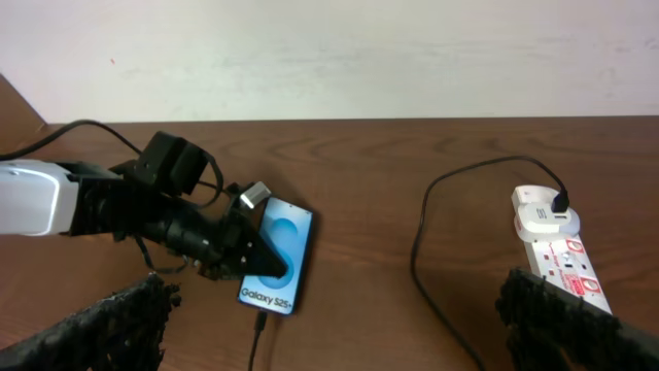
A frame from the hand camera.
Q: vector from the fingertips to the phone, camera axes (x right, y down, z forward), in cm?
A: -7.3, 10.4, 33.2
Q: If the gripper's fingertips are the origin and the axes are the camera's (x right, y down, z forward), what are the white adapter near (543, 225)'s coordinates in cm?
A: 27.8, 1.8, 33.0
